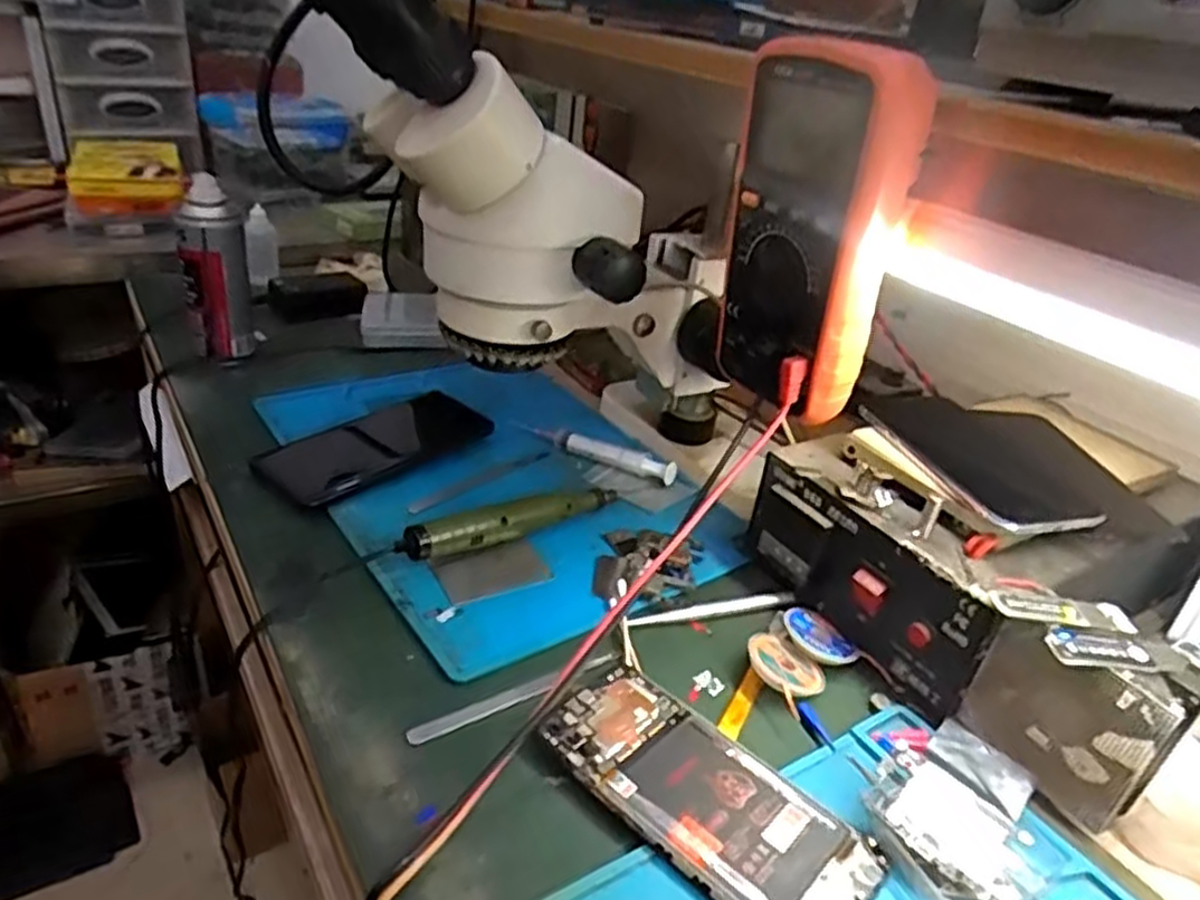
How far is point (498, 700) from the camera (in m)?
0.42
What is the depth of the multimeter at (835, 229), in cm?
41.8
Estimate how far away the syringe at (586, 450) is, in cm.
63.1
